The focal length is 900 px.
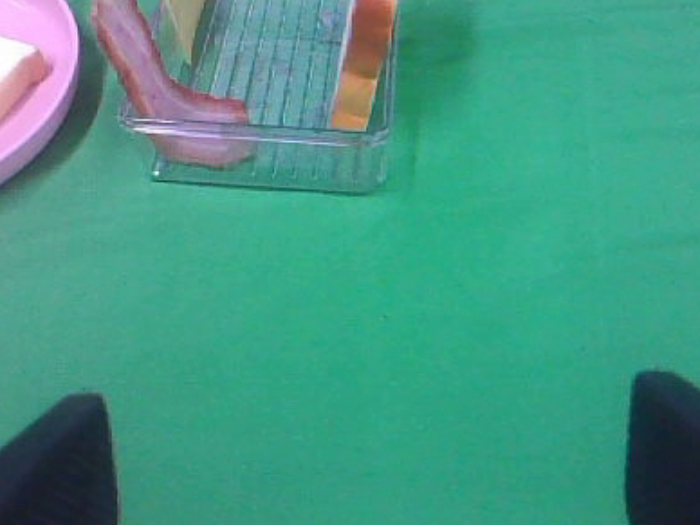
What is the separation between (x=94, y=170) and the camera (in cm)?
47.0

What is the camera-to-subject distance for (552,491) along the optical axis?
0.37 m

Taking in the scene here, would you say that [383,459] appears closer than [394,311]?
Yes

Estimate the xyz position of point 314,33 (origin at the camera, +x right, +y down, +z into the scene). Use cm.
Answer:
(-2.1, -13.8, 53.7)

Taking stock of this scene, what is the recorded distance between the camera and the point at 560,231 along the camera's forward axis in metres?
0.45

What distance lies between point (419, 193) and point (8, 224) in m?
0.20

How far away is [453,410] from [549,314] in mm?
69

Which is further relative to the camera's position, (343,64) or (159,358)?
(343,64)

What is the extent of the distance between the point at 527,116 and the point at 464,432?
0.645 feet

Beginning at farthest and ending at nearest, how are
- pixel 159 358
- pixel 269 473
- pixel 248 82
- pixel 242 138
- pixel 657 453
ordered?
1. pixel 248 82
2. pixel 242 138
3. pixel 159 358
4. pixel 269 473
5. pixel 657 453

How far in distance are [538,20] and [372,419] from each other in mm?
288

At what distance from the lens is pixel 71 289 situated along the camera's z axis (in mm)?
425

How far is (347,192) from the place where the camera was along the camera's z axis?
463 millimetres

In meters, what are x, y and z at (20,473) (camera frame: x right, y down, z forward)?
(-0.036, 0.023, 0.100)

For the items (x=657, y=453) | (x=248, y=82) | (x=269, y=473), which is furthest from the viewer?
(x=248, y=82)

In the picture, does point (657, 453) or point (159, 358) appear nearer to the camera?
point (657, 453)

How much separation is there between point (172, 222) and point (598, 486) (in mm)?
232

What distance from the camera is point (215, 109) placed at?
1.516 feet

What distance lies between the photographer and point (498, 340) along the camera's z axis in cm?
41.1

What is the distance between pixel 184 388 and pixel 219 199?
10.8 centimetres

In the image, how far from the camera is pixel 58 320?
1.362 ft

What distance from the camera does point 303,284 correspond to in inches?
16.88

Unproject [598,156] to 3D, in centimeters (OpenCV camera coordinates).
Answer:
(13.3, -5.7, 48.1)
